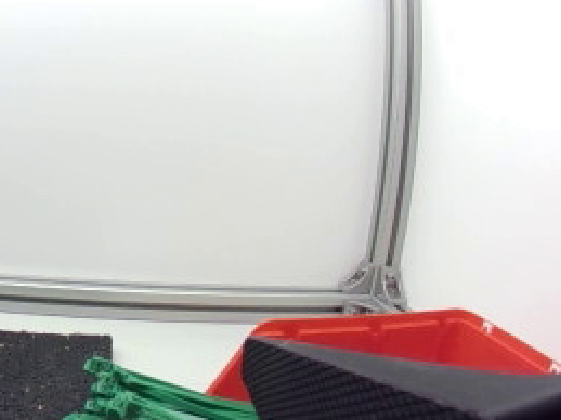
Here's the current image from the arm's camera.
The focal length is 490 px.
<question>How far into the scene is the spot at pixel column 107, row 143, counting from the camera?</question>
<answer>57 centimeters</answer>
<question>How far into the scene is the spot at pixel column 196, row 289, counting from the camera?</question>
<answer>62 centimeters</answer>
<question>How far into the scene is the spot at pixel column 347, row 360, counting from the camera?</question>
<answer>8 centimeters</answer>
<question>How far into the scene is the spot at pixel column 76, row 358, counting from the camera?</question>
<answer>43 centimeters</answer>
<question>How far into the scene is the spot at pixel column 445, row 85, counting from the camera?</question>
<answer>59 centimeters</answer>
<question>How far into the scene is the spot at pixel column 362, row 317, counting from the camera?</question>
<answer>34 centimeters</answer>
